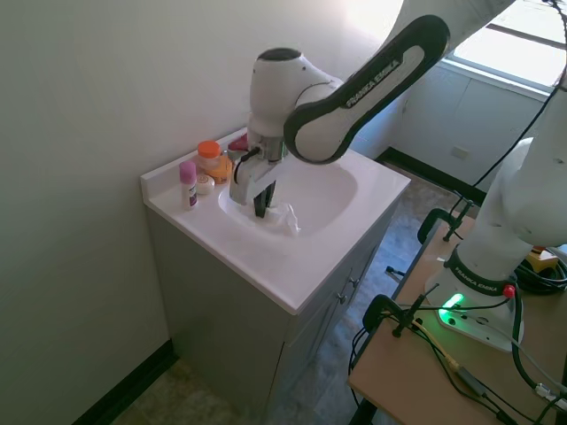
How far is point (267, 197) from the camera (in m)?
0.752
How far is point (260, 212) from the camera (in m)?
0.757
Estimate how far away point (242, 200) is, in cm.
63.8
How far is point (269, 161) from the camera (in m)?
0.657
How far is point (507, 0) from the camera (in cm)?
42.7
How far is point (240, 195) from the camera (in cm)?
63.3
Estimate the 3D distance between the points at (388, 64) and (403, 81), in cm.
3.2
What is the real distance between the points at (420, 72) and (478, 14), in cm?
9.7
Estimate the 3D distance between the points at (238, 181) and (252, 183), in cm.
2.7
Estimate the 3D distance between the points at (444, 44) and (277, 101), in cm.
24.9
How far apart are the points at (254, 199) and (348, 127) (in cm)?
30.4
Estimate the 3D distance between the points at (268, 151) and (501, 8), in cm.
38.6
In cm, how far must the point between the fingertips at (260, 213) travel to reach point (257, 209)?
2.8
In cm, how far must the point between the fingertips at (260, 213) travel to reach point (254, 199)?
5.6
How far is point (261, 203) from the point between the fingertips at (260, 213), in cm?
5.6
